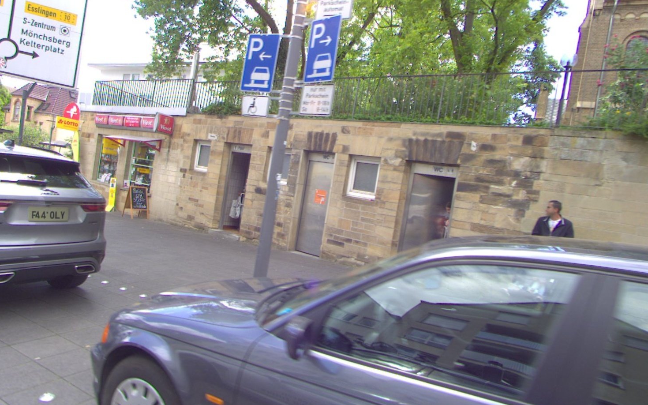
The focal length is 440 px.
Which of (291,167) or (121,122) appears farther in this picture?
(121,122)

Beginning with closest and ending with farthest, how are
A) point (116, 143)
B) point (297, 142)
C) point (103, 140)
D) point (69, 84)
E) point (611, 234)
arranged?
point (611, 234)
point (69, 84)
point (297, 142)
point (116, 143)
point (103, 140)

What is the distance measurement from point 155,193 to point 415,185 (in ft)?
27.8

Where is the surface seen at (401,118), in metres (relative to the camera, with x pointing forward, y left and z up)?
(9.13, -1.58, 1.68)

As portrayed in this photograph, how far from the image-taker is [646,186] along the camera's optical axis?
6696 mm

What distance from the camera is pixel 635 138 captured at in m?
6.82

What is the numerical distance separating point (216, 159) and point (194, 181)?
3.45 ft

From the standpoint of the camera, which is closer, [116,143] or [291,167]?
[291,167]

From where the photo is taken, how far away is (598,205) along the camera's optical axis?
7001 mm

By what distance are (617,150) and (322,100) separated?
16.9ft

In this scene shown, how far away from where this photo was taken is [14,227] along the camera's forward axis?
3742mm

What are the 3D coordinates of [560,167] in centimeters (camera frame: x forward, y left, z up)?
(731, -382, 54)

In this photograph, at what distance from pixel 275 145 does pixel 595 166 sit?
6599 millimetres

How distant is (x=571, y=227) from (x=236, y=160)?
8.62 m

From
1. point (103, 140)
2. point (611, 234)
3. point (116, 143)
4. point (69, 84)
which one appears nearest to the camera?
point (611, 234)

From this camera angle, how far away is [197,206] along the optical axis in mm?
12235

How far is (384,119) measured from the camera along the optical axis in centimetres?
927

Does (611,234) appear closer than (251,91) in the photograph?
No

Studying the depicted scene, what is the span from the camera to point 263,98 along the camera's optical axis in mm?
4729

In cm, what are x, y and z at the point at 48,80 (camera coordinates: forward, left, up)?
(771, 507, 215)

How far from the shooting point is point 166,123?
1285 cm

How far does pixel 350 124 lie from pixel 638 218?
17.4 feet

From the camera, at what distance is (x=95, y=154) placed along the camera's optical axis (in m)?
15.7
